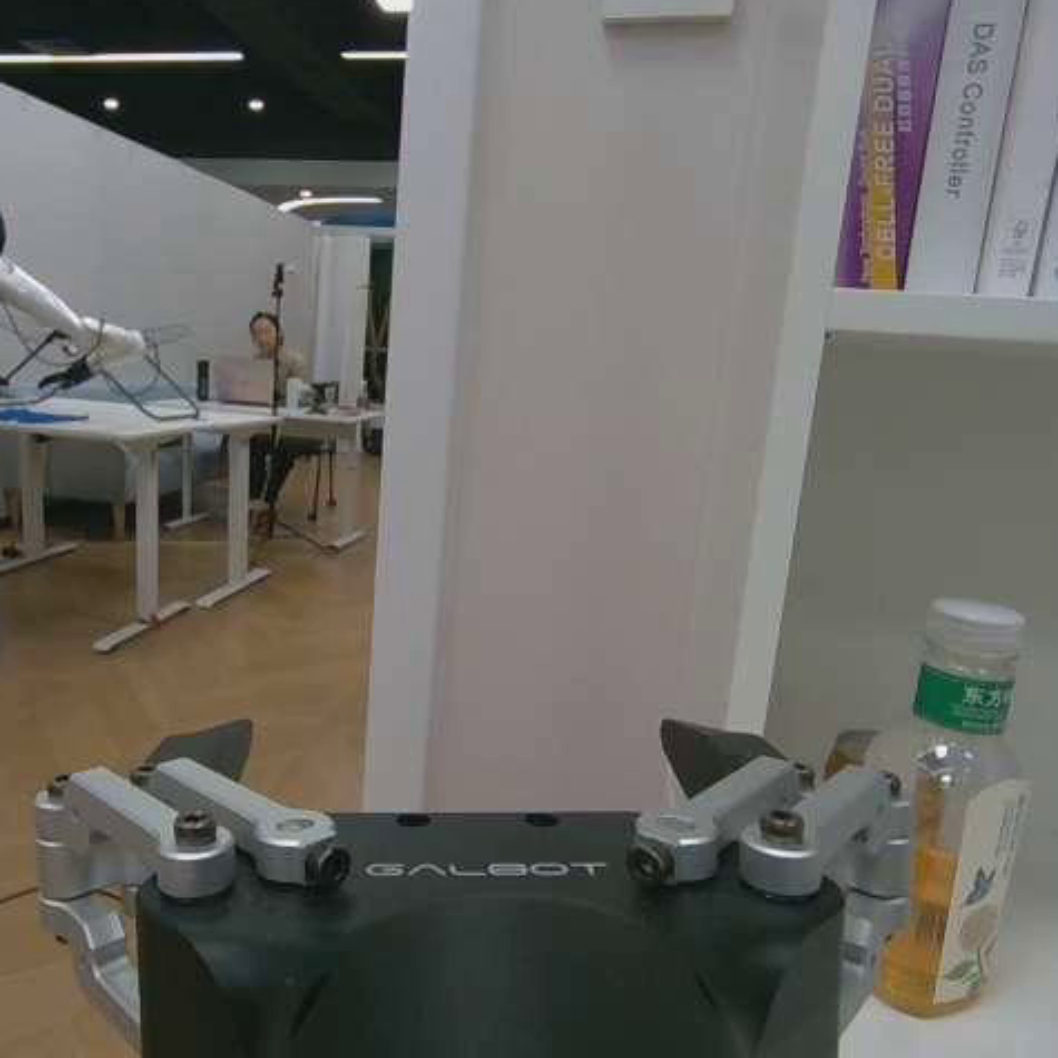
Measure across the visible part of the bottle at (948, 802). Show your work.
Physical size ≈ 20.3 cm
Edge pixels: (943, 600), (954, 1009)
Apparent size = √((954 − 943)² + (1009 − 600)²) = 409 px
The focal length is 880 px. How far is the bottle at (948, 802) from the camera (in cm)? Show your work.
Distance from the camera = focal length × physical size ÷ apparent size = 880 × 20.3 ÷ 409 = 43.7 cm
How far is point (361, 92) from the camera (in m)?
5.70
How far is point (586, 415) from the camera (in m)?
0.65
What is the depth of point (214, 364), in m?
4.55
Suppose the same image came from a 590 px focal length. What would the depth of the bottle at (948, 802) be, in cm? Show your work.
Distance from the camera = focal length × physical size ÷ apparent size = 590 × 20.3 ÷ 409 = 29.3 cm
